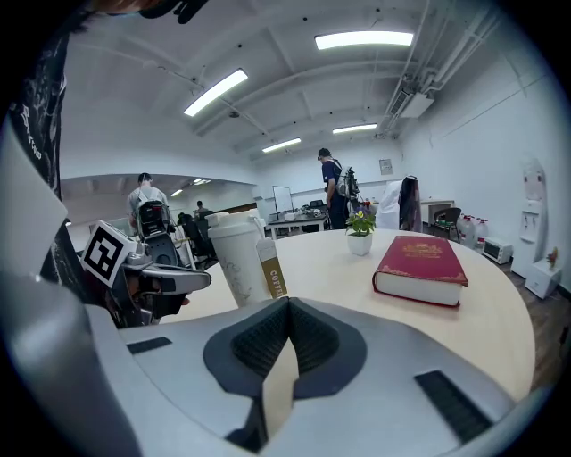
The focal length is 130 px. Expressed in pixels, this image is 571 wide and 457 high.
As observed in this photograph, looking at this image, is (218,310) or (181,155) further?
(181,155)

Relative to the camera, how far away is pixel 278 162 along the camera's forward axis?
5137 millimetres

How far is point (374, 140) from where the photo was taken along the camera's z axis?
150.29 inches

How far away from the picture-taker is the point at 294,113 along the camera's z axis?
3.044m

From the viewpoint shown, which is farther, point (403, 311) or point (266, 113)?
point (266, 113)

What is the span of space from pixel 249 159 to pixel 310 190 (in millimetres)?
2783

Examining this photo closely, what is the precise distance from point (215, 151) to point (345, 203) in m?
4.056

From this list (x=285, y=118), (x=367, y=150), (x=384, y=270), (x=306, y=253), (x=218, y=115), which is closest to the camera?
(x=384, y=270)

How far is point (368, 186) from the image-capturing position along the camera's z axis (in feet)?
14.033

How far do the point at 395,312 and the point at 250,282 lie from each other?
253 mm

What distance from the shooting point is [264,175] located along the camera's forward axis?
5.453 metres

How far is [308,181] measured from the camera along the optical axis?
496.1 cm

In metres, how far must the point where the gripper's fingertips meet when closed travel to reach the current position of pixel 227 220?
0.137

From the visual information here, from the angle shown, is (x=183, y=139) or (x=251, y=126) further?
(x=251, y=126)

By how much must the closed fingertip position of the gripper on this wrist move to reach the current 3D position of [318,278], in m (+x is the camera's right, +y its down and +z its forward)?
(0.089, 0.077, 0.241)

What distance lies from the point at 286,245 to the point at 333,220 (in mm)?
1338

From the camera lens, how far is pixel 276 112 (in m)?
2.904

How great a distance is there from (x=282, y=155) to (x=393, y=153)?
13.855 feet

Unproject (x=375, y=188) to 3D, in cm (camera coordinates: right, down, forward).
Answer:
(308.7, -149.4, 420.7)

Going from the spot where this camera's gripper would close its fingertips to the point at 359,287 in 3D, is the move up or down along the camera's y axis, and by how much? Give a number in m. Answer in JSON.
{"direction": "down", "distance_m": 0.076}

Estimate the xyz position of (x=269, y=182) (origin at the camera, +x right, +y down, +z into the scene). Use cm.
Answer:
(-77.3, -202.6, 545.6)

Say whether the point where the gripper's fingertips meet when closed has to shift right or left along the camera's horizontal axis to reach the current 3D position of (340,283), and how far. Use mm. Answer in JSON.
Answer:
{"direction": "right", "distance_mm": 134}

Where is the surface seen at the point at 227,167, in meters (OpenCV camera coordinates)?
(-2.018, -2.091, 3.988)

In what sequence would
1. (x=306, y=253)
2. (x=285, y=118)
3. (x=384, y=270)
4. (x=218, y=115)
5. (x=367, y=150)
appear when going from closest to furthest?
(x=384, y=270)
(x=306, y=253)
(x=218, y=115)
(x=285, y=118)
(x=367, y=150)

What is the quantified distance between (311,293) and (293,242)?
1.582 feet

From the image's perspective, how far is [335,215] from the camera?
1814mm

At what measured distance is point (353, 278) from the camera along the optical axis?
312mm
